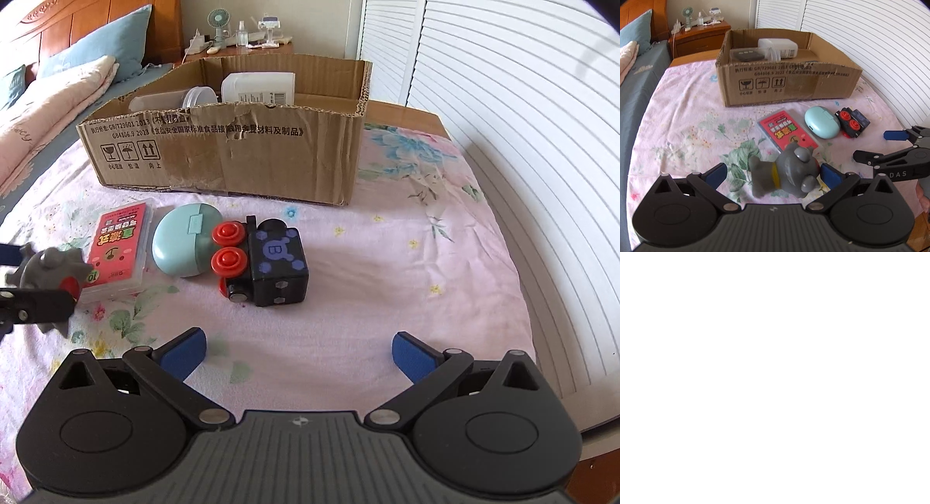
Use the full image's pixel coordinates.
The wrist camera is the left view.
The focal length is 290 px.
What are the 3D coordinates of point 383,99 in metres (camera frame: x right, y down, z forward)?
(0.304, -0.608, 0.906)

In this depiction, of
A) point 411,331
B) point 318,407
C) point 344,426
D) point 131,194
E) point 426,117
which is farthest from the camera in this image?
point 426,117

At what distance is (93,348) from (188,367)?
8.5cm

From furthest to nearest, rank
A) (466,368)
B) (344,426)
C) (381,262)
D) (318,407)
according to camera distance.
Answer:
(381,262) > (318,407) > (466,368) > (344,426)

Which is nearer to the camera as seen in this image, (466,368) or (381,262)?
(466,368)

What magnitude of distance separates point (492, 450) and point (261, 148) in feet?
0.646

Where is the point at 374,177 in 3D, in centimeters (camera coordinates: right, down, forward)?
(6.8, -8.0, 24.7)

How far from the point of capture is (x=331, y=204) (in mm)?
217

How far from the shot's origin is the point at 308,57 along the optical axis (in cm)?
31.8

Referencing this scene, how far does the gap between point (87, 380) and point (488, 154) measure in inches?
20.70

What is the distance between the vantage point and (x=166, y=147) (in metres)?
0.195

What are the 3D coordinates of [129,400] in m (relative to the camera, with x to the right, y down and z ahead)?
(-0.040, 0.032, 0.054)

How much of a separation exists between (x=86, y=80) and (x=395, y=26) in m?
1.064

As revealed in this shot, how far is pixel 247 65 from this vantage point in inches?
13.33

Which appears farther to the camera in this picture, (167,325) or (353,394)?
(167,325)

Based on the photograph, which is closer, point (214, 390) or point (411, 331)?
point (214, 390)

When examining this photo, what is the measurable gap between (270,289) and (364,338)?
0.057 m

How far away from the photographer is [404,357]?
0.411 feet

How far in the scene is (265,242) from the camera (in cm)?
15.9

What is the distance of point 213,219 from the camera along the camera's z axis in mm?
182

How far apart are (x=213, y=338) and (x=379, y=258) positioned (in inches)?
4.55

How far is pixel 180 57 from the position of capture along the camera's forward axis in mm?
948

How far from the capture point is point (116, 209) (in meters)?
0.206
